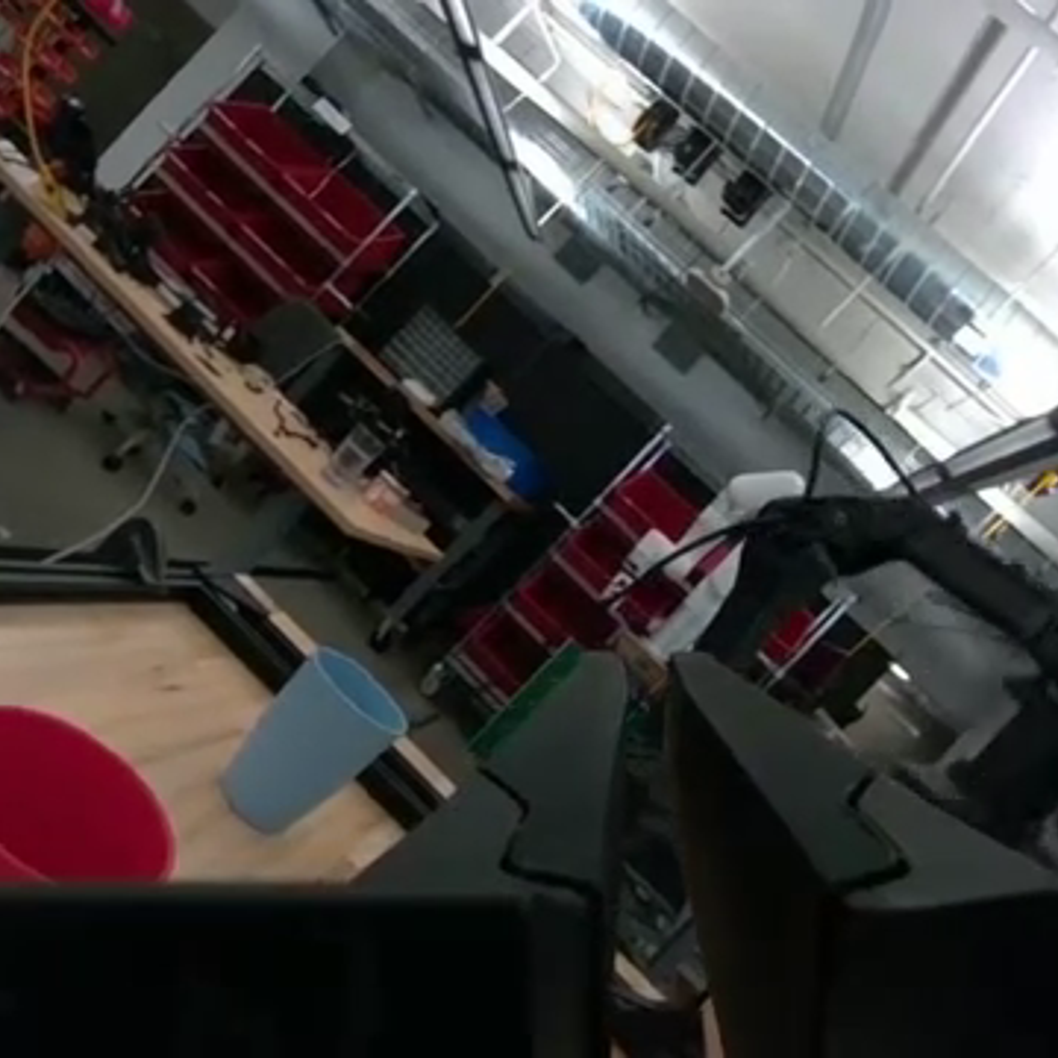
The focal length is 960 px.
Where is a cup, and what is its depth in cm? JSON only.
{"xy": [330, 724], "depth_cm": 58.4}
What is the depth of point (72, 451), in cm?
342.0
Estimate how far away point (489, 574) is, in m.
4.63
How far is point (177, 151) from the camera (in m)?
4.66
